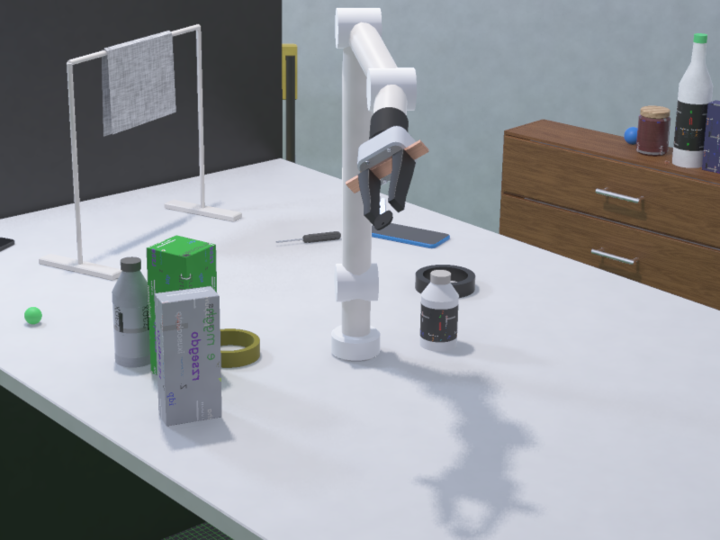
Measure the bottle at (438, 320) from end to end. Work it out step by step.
Physical span ~ 12.3 cm
Edge pixels: (437, 351), (440, 270)
Apparent span = sqrt((440 - 437)**2 + (351 - 270)**2) = 81 px
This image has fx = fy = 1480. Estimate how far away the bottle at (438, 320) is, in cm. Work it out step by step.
Depth = focal length * physical span / apparent span = 1480 * 12.3 / 81 = 224.7 cm
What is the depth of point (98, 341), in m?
2.244
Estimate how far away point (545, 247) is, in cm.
367.0
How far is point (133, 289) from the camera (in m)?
2.119
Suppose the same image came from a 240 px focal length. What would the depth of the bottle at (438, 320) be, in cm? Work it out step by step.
Depth = focal length * physical span / apparent span = 240 * 12.3 / 81 = 36.4 cm
